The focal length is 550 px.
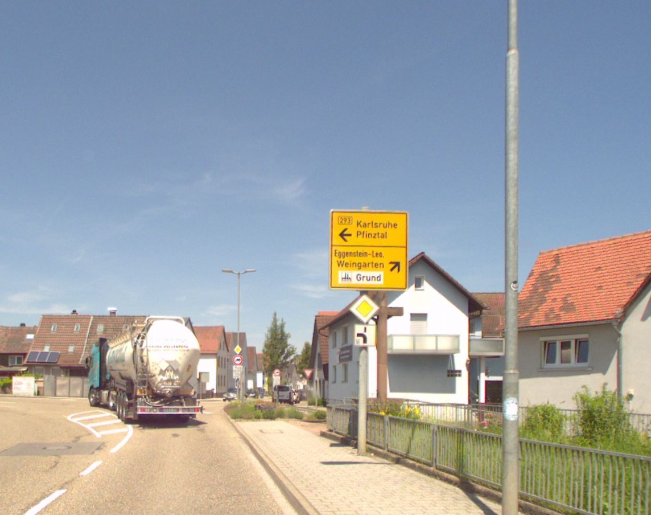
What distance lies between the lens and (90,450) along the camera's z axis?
11454 mm

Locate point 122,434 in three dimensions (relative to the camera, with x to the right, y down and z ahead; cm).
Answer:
(-612, 517, 1538)

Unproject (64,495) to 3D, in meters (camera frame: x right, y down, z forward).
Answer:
(-3.51, 3.12, 6.53)

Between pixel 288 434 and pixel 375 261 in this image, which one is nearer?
pixel 375 261

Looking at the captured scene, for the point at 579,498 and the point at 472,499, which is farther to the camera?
the point at 472,499

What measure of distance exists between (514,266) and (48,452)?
10.5 meters

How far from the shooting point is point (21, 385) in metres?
41.3

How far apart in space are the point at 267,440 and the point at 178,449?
7.48 ft

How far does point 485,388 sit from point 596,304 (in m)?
13.0

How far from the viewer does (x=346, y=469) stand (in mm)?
8574

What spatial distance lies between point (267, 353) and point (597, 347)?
108ft

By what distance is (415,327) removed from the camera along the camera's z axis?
1281 inches

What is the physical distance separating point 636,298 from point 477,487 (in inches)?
617

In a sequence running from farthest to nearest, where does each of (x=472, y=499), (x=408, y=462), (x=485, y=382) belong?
(x=485, y=382) > (x=408, y=462) > (x=472, y=499)

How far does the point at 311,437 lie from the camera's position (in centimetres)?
1392

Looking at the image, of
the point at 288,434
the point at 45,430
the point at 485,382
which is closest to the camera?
the point at 288,434

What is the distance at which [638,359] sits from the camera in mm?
20179

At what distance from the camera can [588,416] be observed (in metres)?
12.3

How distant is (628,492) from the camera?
5.36 m

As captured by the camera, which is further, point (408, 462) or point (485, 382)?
point (485, 382)

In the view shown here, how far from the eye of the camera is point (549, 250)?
2566 centimetres

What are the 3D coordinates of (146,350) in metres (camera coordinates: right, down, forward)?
(-5.96, 2.92, 17.51)

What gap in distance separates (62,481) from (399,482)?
5.13m
